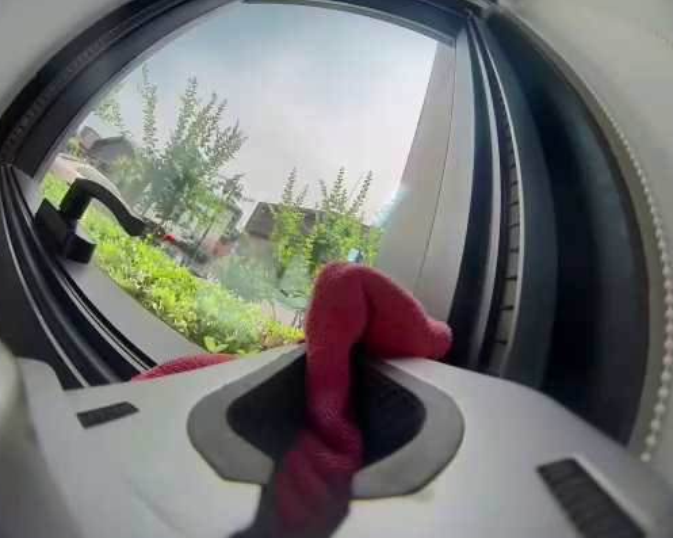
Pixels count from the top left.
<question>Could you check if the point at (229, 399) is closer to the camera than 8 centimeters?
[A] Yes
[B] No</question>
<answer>A</answer>
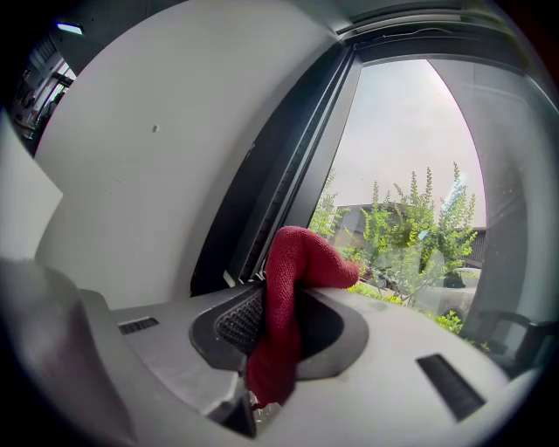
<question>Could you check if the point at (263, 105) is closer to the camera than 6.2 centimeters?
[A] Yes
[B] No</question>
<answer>B</answer>
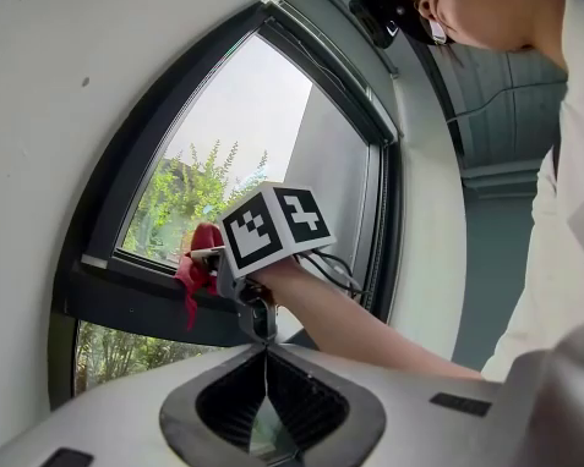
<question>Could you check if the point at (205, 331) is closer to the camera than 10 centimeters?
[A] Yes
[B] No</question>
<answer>B</answer>
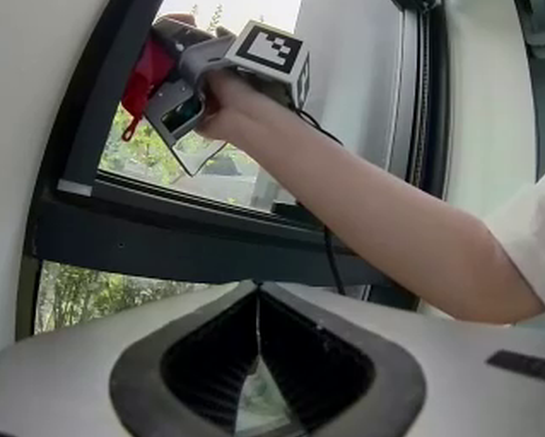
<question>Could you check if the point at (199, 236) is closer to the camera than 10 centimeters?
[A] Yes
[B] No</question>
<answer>B</answer>
